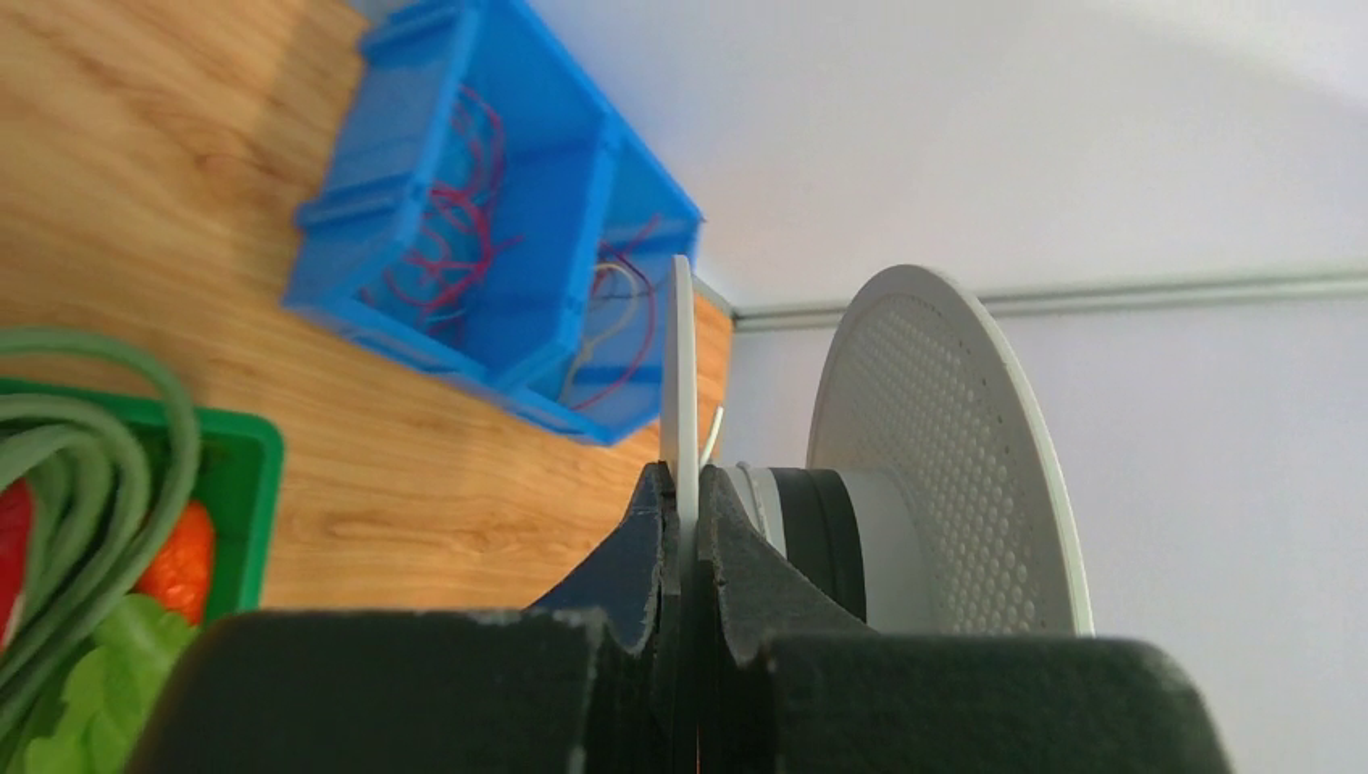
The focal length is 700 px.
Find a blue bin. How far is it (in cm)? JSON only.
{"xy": [554, 124], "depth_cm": 55.0}
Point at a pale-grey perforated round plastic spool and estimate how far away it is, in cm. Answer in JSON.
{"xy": [928, 420], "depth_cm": 16.4}
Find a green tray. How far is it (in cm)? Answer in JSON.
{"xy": [244, 444], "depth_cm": 35.8}
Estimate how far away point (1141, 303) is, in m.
0.819
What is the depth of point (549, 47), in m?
0.485
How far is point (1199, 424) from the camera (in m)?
0.766
